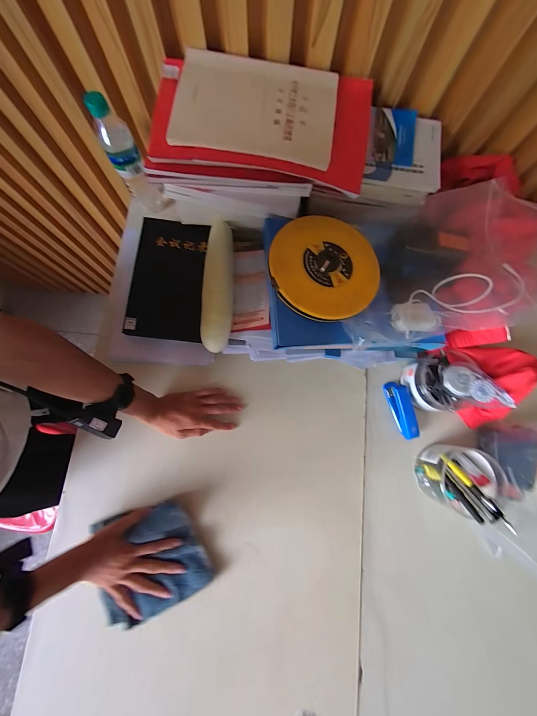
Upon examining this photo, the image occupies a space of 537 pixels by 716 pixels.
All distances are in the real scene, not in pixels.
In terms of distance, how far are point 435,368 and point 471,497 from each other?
24.9 centimetres

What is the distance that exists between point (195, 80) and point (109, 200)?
45.2 cm

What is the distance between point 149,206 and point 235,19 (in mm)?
477

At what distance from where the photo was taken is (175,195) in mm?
481

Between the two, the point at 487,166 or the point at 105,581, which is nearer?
the point at 105,581

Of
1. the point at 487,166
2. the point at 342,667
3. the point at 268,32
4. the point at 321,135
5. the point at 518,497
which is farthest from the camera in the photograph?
the point at 268,32

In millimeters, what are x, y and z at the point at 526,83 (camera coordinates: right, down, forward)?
(429, -457, 433)

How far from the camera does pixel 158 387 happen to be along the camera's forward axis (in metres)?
0.556

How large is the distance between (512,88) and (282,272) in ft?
1.669

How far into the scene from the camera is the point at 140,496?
0.531 meters

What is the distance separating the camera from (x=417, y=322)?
452 millimetres

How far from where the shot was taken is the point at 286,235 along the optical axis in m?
0.429

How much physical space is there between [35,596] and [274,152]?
29.96 inches

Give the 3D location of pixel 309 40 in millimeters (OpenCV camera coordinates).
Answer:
(65, -496, 407)

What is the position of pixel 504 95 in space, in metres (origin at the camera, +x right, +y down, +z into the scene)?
(0.409, -0.456, 0.452)

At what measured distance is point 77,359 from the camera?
0.361m

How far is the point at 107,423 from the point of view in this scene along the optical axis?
0.428 metres

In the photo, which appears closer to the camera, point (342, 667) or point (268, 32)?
point (342, 667)

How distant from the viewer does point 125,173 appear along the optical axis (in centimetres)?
53.0

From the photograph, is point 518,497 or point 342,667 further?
point 518,497

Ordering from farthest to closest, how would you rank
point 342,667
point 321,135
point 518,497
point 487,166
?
point 487,166
point 518,497
point 342,667
point 321,135

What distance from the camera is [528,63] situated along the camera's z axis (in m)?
0.412

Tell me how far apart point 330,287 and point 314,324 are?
0.222 feet
